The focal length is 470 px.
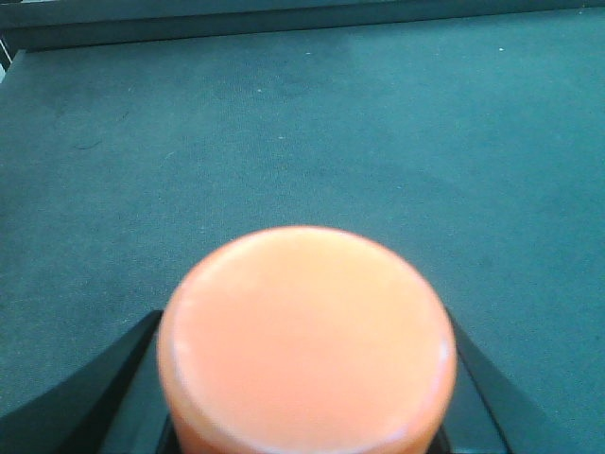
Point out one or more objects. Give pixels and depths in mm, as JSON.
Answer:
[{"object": "orange capacitor", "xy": [307, 341], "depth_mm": 78}]

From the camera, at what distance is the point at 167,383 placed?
7.3 centimetres

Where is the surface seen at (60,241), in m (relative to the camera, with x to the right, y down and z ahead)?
(-0.251, 0.039, 0.512)

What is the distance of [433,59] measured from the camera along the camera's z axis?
28.85 inches

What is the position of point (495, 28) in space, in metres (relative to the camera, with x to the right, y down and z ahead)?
(0.342, -0.297, 0.793)

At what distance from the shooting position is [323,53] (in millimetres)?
757

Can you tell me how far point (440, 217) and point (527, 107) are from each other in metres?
0.254

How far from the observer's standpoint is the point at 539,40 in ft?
2.523

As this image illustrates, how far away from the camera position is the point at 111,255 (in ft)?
1.621

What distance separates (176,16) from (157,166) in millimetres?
314

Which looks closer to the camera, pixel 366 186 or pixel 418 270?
pixel 418 270

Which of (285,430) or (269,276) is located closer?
(285,430)

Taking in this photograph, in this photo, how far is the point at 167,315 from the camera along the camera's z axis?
8.3cm

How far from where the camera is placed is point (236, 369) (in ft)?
0.241

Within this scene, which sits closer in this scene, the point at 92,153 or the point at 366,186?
the point at 366,186

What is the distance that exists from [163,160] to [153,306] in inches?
8.46

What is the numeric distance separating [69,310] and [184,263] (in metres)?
0.115

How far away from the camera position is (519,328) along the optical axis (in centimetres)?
42.2
